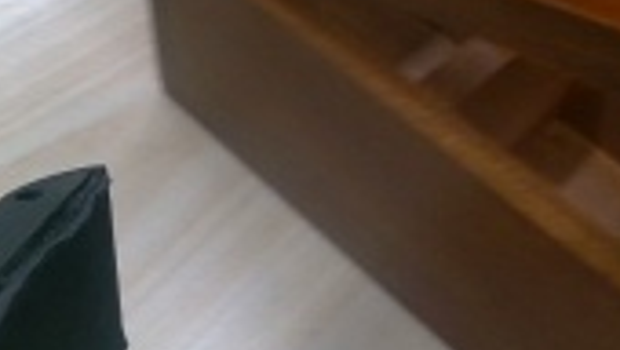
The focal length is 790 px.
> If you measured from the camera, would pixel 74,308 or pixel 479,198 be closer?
Pixel 74,308.
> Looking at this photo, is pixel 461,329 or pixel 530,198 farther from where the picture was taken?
Pixel 461,329.
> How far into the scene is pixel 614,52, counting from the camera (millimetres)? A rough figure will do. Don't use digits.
Eighty-eight millimetres.
